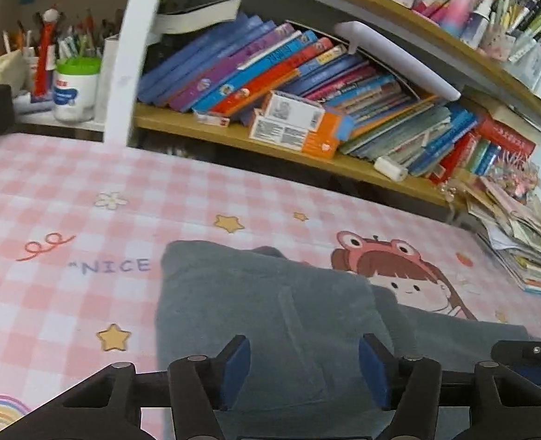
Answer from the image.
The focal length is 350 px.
- camera-nearest of pixel (129, 68) and pixel (257, 61): pixel (129, 68)
- pixel (283, 128) camera depth (mm): 531
- pixel (130, 399)/pixel (375, 180) closer to camera: pixel (130, 399)
- pixel (453, 255) observed depth (mm): 517
- pixel (393, 79) depth estimate (mm): 572
- true distance pixel (393, 79) to pixel (375, 180) (mm): 196
